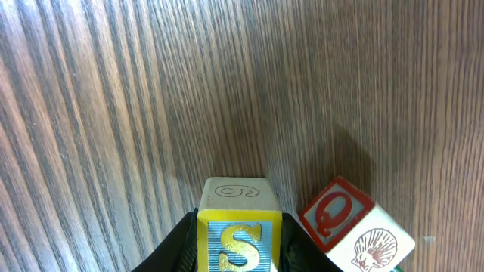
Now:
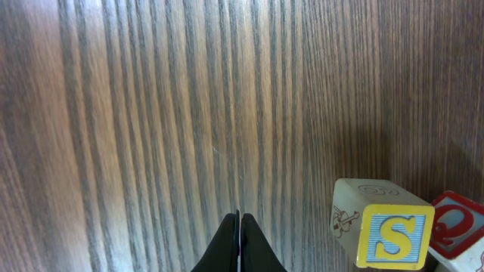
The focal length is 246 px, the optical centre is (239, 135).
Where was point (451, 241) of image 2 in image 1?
[330, 232]
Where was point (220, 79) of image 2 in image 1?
[51, 70]
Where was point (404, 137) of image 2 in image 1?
[287, 123]
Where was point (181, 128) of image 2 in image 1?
[13, 133]
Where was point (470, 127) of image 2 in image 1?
[353, 107]
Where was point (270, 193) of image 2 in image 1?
[142, 200]
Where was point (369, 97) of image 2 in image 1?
[240, 80]
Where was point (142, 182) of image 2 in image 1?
out of view
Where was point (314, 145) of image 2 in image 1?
[185, 140]
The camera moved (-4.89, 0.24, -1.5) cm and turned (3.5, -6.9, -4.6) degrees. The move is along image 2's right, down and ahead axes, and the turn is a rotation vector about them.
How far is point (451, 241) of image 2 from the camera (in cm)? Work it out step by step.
Match in image 1: (330, 232)
Lens distortion: small
With the camera's turn undone = (330, 232) rotated by (-3.5, 6.9, 4.6) degrees = (359, 265)
Disparity in x = 359 - 451 = -92 px
Pixels from centre = 359 - 239 = 120 px
Depth = (focal length * move right - pixels from centre * move ahead) / disparity = (246 * (-4.89) - 120 * (-1.5)) / (-92) = (-1202.94 - (-180)) / (-92) = -1022.94 / (-92) = 11.1 cm
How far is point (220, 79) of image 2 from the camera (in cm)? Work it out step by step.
Match in image 1: (51, 70)
Lens distortion: small
With the camera's turn undone = (51, 70) rotated by (-3.5, 6.9, 4.6) degrees = (101, 78)
Disparity in x = 101 - 220 = -119 px
Pixels from centre = 101 - 239 = -138 px
Depth = (focal length * move right - pixels from centre * move ahead) / disparity = (246 * (-4.89) - (-138) * (-1.5)) / (-119) = (-1202.94 - 207) / (-119) = -1409.94 / (-119) = 11.8 cm
